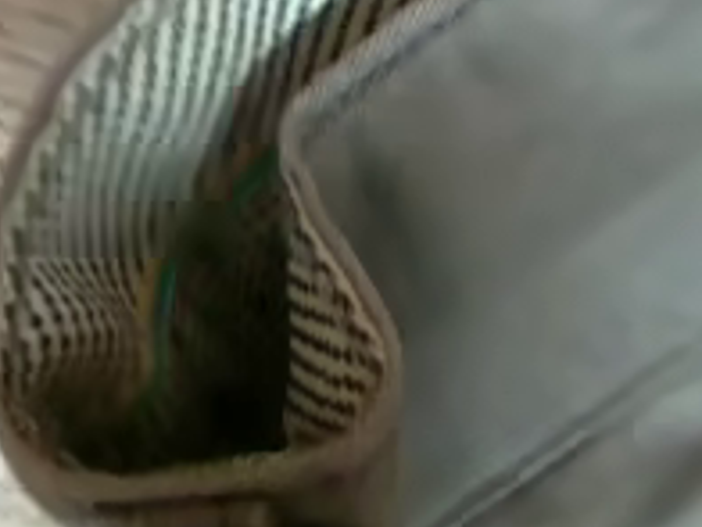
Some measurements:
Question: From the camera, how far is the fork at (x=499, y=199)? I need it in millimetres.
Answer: not found

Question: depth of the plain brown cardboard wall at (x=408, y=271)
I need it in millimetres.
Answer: not in view

